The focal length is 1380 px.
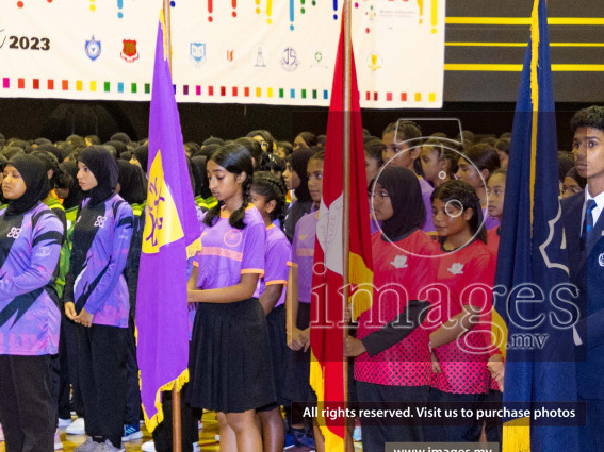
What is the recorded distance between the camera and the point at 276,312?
7255mm

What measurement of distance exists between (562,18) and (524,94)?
49.9 ft

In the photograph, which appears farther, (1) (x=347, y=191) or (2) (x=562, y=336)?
(1) (x=347, y=191)

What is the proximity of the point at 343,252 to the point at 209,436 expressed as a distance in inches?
138

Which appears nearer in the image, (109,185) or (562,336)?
(562,336)

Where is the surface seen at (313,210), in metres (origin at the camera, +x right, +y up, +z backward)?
(0.06, 0.08, -7.12)

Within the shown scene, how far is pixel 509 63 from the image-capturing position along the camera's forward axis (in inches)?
757

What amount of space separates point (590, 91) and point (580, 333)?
1539 cm

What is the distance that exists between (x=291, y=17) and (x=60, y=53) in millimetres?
3221

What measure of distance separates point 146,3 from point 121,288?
907cm

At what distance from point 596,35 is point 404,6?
9.94 feet

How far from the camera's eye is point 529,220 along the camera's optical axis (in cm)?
489

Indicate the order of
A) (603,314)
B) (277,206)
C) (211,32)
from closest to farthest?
(603,314)
(277,206)
(211,32)

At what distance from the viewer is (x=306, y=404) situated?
7.68m

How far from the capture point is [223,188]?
639 centimetres

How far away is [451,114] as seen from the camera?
20631 millimetres

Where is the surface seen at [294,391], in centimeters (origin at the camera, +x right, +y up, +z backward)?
(-4, -88, -732)

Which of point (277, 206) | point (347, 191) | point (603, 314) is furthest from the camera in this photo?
point (277, 206)

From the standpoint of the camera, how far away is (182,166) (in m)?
6.37

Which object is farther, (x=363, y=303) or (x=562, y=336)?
(x=363, y=303)

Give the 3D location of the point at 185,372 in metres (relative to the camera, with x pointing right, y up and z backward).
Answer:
(-0.53, -0.68, -6.37)

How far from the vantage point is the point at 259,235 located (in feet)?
20.9

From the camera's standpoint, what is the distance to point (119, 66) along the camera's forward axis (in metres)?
16.2
